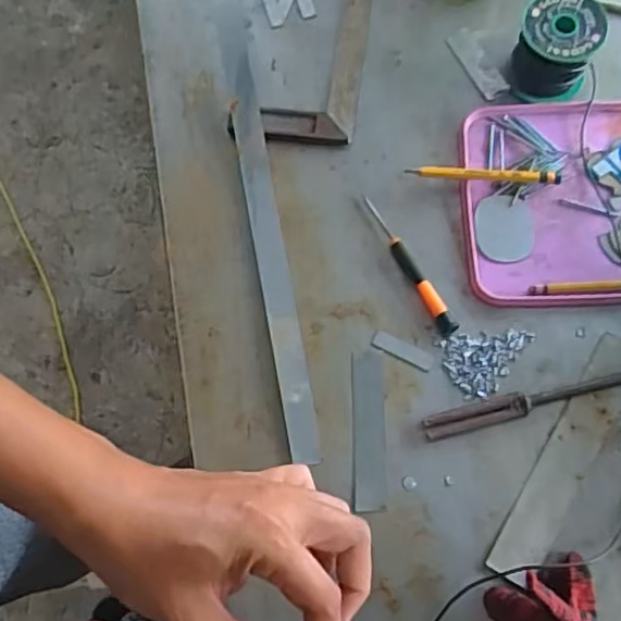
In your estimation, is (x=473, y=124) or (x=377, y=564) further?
(x=473, y=124)

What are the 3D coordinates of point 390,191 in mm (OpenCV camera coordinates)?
(72, -106, 610)

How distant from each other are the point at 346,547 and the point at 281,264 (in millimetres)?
305

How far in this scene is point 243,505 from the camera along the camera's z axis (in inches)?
12.39

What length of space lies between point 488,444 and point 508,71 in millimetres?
342

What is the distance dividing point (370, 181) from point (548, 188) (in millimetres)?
157

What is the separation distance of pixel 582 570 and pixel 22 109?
151.0 centimetres

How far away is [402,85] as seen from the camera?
0.638 metres

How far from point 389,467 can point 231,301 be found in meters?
0.194

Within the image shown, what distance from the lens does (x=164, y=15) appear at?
2.255 feet

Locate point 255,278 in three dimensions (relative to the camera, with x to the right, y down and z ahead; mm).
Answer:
(-48, -27, 592)

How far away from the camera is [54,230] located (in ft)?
4.845

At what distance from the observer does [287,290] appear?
1.919ft

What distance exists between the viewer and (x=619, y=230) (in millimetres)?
579

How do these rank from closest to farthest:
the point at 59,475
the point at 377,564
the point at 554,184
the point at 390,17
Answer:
the point at 59,475, the point at 377,564, the point at 554,184, the point at 390,17

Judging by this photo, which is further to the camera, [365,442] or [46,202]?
[46,202]

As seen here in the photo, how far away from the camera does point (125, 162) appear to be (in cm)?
149.5

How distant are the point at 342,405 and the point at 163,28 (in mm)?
412

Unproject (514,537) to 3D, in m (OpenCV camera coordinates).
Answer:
(0.158, 0.176, 0.511)

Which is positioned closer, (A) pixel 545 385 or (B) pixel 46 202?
(A) pixel 545 385

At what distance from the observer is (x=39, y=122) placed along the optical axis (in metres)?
1.549

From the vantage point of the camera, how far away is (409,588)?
507mm

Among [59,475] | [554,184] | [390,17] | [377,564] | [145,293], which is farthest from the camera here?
[145,293]
